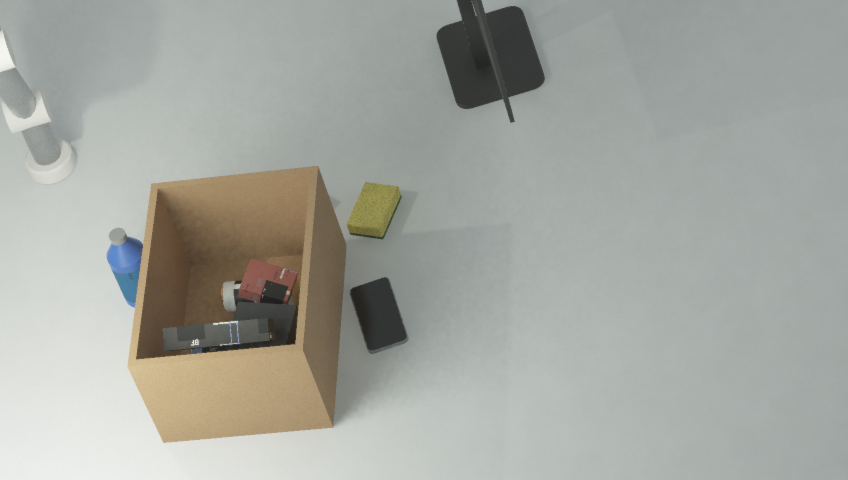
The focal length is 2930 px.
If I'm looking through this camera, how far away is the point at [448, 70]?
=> 17.8 feet
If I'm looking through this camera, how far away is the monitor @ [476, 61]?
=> 17.7 feet
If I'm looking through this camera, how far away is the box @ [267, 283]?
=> 16.7 feet
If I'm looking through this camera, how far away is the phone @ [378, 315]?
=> 16.7 feet
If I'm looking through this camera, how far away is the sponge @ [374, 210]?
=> 17.1 feet
